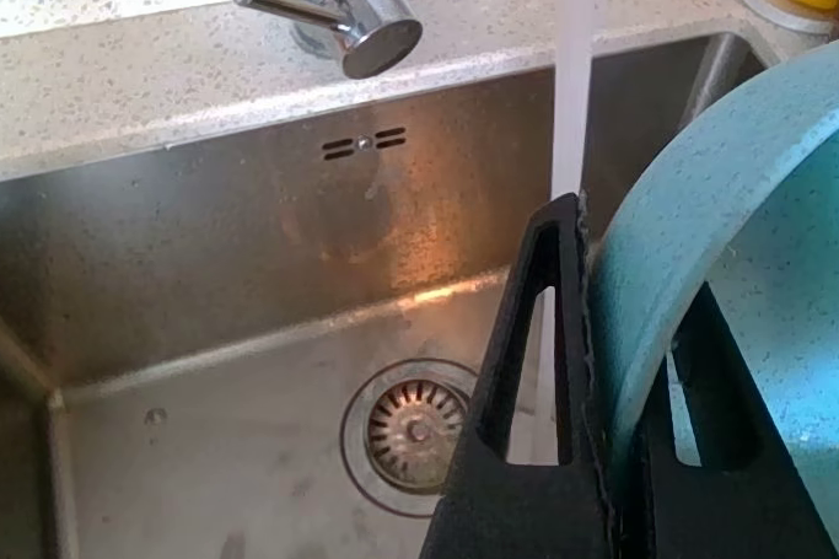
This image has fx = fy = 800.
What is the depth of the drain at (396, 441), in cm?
55.4
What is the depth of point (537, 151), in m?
0.531
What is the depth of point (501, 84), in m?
0.474
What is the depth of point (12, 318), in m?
0.470
